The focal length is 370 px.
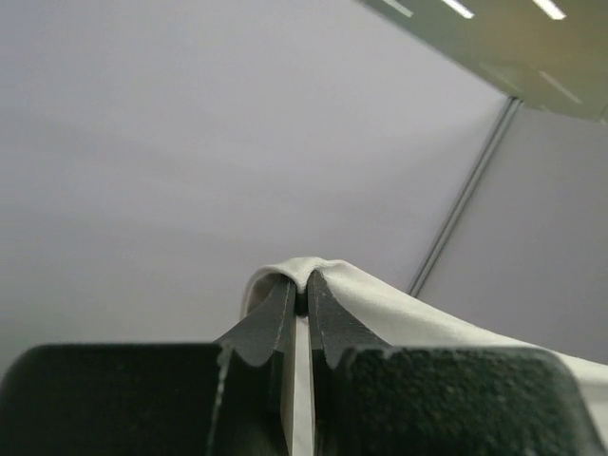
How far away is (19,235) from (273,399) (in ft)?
2.384

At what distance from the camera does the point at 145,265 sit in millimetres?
735

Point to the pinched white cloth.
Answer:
(350,288)

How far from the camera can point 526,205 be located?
92.4 centimetres

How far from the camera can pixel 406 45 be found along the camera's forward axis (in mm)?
752

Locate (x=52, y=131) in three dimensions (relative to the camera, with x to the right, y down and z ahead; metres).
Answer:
(-0.385, -0.156, 0.560)

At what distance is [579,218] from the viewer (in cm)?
82.5

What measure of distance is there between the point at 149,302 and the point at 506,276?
85.4 centimetres

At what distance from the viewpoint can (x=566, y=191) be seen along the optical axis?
85.4cm

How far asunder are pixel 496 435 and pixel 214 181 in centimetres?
71.7

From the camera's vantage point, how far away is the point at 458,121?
90.9 cm

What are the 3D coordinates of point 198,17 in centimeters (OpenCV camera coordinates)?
(-16.7, -33.6, 57.4)

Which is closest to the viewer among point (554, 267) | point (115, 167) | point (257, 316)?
point (257, 316)

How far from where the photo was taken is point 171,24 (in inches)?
22.16

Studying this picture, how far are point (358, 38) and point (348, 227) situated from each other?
0.416m

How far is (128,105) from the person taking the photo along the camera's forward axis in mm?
588

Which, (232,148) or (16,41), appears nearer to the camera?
(16,41)

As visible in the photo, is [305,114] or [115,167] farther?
[305,114]
